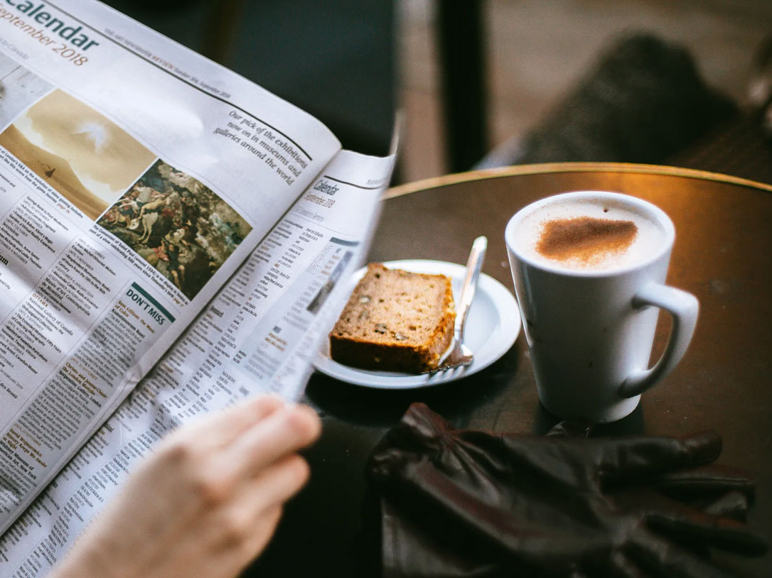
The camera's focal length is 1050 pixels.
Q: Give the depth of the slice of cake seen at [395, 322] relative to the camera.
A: Close to 69.0 centimetres.
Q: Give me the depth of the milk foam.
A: About 63.4 centimetres.
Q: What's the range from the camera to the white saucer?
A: Looks like 70.4 centimetres.
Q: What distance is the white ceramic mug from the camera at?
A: Maybe 58.3 centimetres.
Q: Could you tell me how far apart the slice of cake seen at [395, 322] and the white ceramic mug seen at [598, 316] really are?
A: I get 14.8 centimetres.
